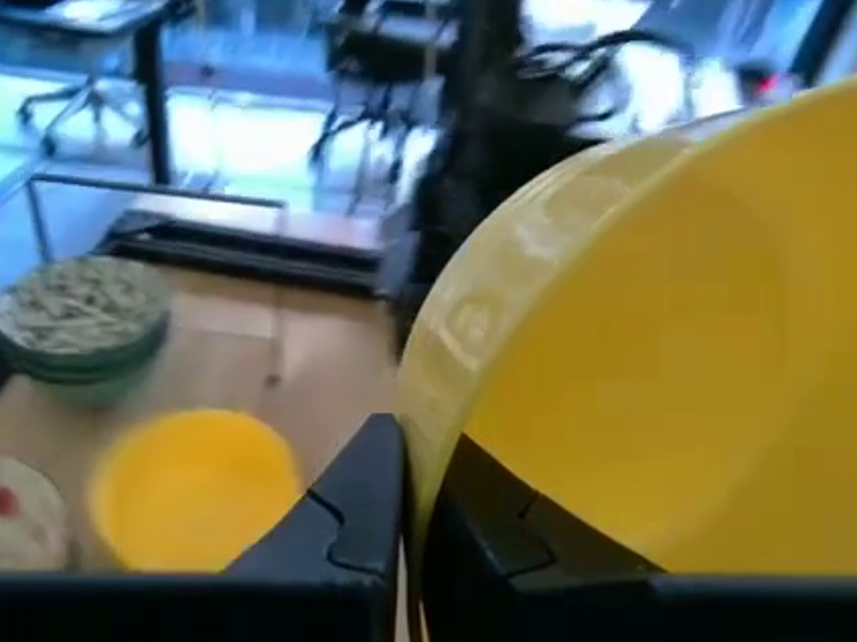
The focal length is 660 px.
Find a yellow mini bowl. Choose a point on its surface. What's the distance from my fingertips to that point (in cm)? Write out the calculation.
Where the fingertips would meet: pixel (405, 444), depth ≈ 11.0 cm
Yellow mini bowl: pixel (197, 487), depth ≈ 41.5 cm
Ahead = object depth − fingertip depth = 41.5 − 11.0 = 30.5 cm
Right of the fingertips ≈ -10.3 cm
Down from the fingertips ≈ 8.0 cm
Straight-line distance = √(ahead² + right² + down²) = √(30.5² + (-10.3)² + 8.0²) = 33.2 cm
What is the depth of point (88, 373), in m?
0.448
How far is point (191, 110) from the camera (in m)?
2.928
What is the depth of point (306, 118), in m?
2.972
